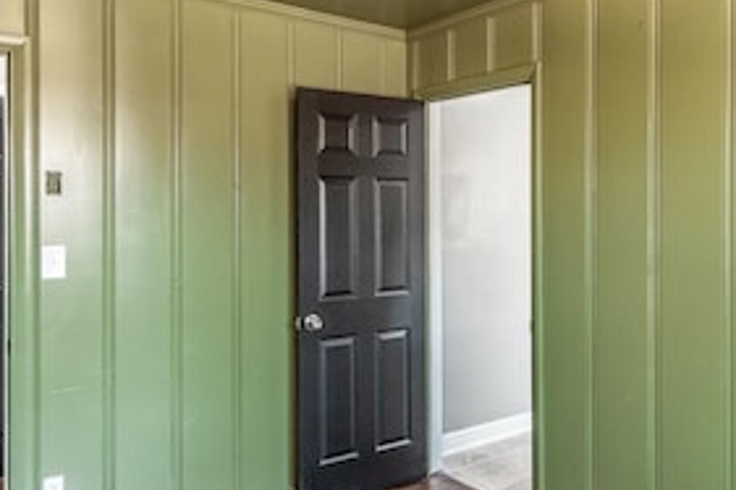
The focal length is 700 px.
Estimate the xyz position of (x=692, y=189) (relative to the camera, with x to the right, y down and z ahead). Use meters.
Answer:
(1.17, -0.20, 2.49)

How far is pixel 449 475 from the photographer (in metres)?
3.90

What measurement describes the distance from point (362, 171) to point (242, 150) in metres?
0.62

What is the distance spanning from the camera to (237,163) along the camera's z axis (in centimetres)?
328

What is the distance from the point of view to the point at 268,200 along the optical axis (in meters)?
3.39

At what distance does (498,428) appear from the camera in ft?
14.8

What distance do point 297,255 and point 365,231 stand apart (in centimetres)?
38

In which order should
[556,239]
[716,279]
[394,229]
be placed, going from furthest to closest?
1. [394,229]
2. [556,239]
3. [716,279]

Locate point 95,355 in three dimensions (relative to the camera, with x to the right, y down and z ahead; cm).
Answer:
(-111, 45, 292)

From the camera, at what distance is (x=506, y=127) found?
177 inches

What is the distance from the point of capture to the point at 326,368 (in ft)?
11.4

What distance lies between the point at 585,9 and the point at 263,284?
1898mm

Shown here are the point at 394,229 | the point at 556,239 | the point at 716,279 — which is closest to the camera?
the point at 716,279

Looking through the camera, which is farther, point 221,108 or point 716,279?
point 221,108

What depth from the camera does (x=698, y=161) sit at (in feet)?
8.11

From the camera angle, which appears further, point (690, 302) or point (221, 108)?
point (221, 108)

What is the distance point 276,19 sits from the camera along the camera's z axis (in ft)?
11.0

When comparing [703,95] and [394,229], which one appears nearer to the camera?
[703,95]

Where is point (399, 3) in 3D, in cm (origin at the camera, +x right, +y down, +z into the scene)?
(15, -116, 333)

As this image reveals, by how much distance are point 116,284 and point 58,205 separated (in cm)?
40

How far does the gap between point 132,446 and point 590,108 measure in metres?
2.39

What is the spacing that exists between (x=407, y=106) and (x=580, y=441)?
1.84 metres

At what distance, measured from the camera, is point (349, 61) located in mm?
3609
